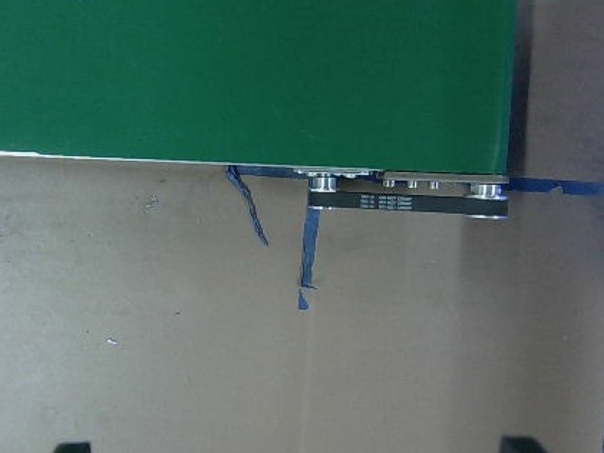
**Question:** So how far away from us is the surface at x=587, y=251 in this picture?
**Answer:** around 51.3cm

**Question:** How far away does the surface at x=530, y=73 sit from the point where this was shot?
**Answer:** around 49.8cm

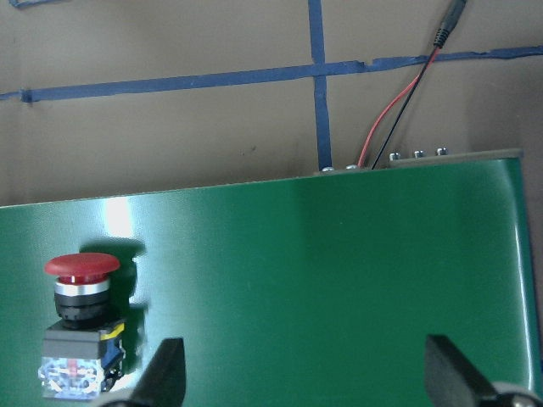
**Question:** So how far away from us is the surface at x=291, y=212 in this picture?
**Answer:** around 23.8cm

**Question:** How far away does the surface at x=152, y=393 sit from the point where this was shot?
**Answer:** around 11.0cm

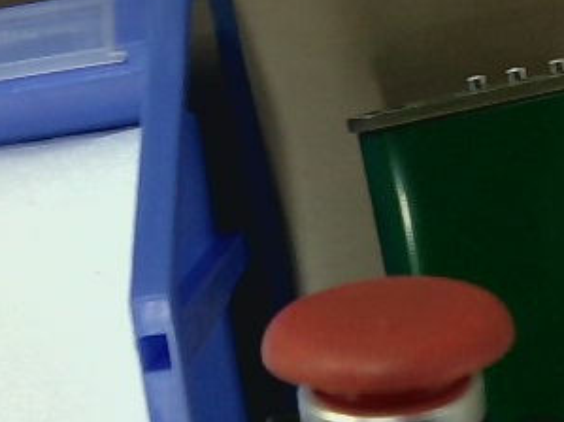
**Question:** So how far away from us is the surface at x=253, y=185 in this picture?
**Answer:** around 37.8cm

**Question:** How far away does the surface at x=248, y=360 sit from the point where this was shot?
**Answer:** around 39.2cm

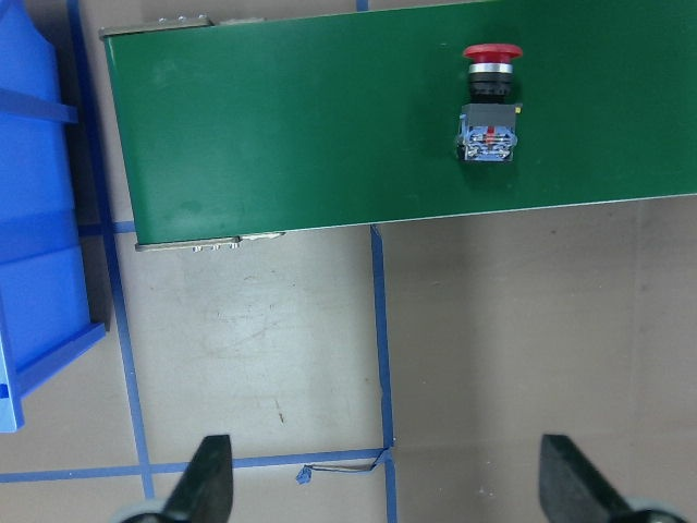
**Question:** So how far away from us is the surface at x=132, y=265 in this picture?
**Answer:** around 45.9cm

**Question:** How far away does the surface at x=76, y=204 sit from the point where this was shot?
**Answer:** around 44.8cm

